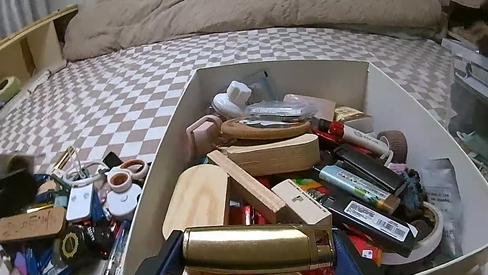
Which way should the white container at column 357, row 84 slide to get closer to the centre of the photo, right or left?
Answer:
Left
If you push the white container at column 357, row 84 toward the centre of the photo, on which side of it are you, left or right?
Answer:
Right
